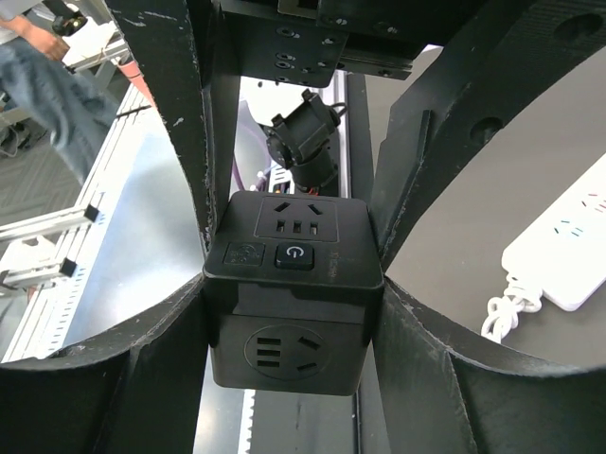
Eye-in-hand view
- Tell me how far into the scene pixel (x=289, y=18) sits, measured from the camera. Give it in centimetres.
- 10.7 centimetres
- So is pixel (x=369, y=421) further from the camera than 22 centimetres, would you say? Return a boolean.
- true
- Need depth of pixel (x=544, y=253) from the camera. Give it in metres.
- 0.362 metres
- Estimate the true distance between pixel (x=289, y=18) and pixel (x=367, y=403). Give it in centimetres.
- 37.4 centimetres
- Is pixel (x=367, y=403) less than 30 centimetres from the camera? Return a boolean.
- false
